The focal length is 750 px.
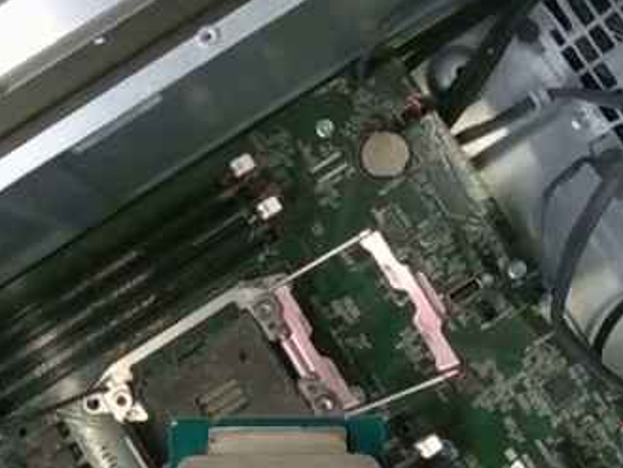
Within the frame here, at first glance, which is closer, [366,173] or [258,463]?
[258,463]

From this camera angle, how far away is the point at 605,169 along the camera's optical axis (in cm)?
34.6

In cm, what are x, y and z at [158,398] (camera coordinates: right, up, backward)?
(-6.4, -6.9, -30.8)

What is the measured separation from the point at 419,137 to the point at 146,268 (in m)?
0.129

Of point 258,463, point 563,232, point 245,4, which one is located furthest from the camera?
point 563,232

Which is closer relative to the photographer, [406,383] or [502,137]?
[406,383]

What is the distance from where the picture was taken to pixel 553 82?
0.353 metres

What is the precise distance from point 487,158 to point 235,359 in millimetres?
144

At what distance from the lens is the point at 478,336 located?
325mm

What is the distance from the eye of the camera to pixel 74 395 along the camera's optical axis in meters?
0.308

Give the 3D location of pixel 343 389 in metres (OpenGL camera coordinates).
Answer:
(0.012, -0.062, -0.305)

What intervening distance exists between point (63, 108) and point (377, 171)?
0.569 feet

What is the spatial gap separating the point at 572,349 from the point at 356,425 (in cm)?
17.7

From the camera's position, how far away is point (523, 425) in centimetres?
32.4

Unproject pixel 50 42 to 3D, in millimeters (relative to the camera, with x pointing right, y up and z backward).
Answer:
(-123, 90, -343)

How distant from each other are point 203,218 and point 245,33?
0.493 ft

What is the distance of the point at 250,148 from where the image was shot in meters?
0.323

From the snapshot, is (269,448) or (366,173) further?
(366,173)

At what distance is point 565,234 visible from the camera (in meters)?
0.345

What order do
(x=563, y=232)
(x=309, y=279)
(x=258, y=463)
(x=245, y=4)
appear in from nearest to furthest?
1. (x=258, y=463)
2. (x=245, y=4)
3. (x=309, y=279)
4. (x=563, y=232)

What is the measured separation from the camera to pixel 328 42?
274 mm

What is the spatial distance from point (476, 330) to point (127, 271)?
149 millimetres

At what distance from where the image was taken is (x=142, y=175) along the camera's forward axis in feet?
0.952
